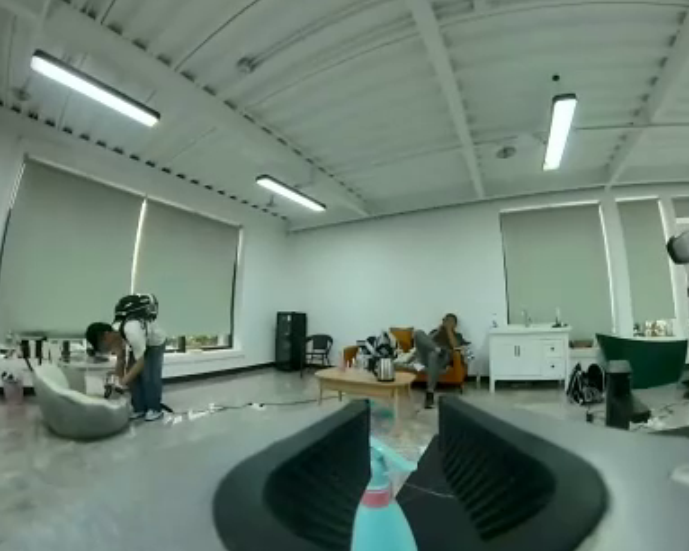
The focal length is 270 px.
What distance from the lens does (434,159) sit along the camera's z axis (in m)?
3.059

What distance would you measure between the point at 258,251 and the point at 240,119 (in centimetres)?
282.7

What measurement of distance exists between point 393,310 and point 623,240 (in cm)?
370.5

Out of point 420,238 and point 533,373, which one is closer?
point 533,373

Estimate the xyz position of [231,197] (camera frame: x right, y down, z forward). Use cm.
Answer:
(-195.6, -131.4, 450.0)

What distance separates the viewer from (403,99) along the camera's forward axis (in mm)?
2147

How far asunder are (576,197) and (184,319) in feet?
20.353

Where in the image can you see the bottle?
[385, 548]

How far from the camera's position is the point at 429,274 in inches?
159.31

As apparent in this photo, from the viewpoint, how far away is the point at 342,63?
5.936 ft

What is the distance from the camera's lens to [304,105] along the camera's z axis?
231.1cm

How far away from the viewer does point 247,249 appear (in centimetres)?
482.2

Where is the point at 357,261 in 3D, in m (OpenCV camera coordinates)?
(0.214, -0.234, 4.697)

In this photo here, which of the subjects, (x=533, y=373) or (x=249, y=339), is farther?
(x=249, y=339)

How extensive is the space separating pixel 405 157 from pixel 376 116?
78.9cm

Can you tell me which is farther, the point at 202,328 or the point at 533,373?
the point at 202,328

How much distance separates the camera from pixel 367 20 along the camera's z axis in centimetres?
141.3

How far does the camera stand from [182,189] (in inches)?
151.06
